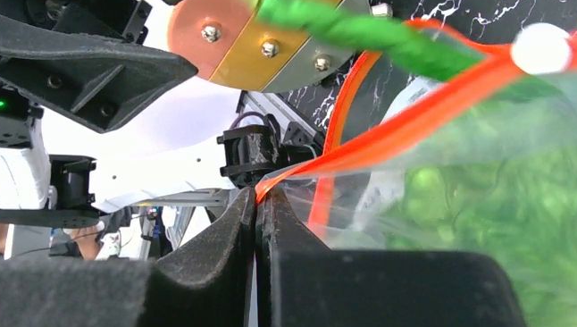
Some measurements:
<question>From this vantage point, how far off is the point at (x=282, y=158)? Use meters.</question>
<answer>The camera is 0.529 meters from the point at (x=282, y=158).</answer>
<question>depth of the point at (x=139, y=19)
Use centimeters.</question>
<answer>I'd say 24.6 centimeters.</answer>
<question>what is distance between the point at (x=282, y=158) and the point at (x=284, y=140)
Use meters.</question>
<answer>Best guess: 0.144 meters.</answer>
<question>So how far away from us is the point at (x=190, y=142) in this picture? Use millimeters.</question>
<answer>Close to 846 millimeters.</answer>
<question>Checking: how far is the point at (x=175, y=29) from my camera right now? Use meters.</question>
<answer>0.422 meters, roughly.</answer>
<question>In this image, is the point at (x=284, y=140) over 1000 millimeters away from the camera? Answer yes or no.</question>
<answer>no</answer>
